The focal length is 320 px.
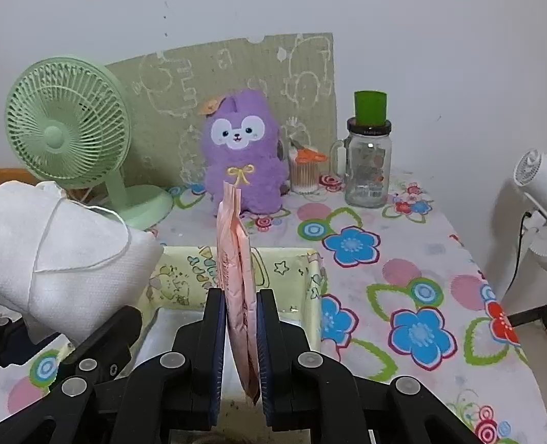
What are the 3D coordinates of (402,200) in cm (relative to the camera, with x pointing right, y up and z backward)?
(22.9, 3.7, -52.6)

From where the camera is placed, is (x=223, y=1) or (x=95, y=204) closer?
(x=223, y=1)

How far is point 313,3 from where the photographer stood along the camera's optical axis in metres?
0.458

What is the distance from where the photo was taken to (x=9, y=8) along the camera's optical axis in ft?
1.266

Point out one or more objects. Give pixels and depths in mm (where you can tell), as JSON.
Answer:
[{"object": "pink packet", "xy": [237, 273], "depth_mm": 127}, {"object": "green patterned board", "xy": [231, 84], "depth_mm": 540}, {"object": "table", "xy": [437, 258], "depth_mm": 394}, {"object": "yellow fabric basket", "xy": [293, 273], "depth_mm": 293}, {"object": "glass mug jar", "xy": [367, 166]}, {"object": "purple plush toy", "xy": [244, 153], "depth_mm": 493}]

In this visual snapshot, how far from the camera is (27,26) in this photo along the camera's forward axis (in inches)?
16.65

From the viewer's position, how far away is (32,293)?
0.304ft

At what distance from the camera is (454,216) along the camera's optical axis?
692 mm

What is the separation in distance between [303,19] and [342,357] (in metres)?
0.523

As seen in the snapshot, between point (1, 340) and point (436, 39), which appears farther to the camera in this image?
point (436, 39)

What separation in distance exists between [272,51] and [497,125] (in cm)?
52.4

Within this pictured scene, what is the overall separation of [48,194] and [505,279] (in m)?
0.883

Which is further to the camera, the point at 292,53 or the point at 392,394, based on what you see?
the point at 292,53

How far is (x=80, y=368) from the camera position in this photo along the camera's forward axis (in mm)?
83

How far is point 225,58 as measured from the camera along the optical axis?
513mm

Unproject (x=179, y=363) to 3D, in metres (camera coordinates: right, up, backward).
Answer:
(-0.024, -0.037, -0.074)

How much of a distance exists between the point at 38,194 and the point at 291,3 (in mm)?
527

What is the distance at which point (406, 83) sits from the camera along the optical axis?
533 millimetres
